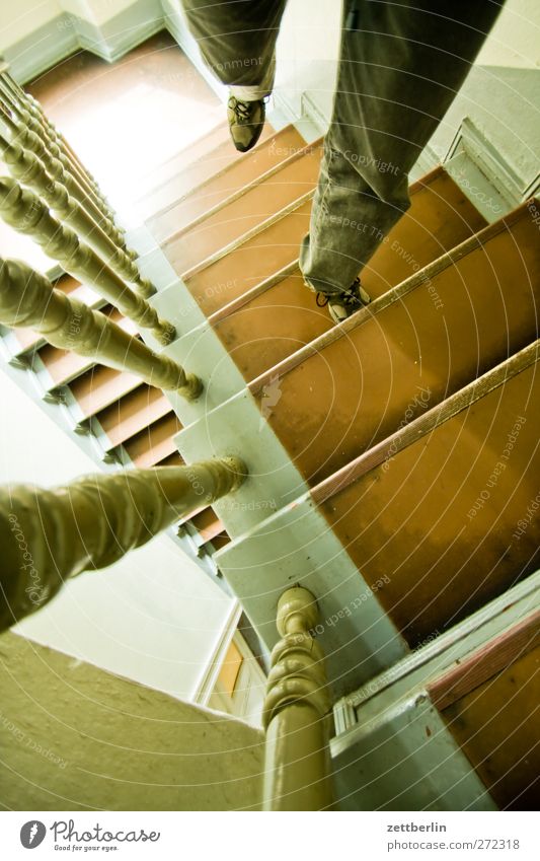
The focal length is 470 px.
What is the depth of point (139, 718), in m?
0.89
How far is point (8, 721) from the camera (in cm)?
74.8
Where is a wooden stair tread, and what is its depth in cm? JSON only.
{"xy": [300, 306], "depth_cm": 168.3}
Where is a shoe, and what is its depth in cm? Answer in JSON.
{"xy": [245, 122], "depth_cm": 162.4}
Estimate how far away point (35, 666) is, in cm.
81.7
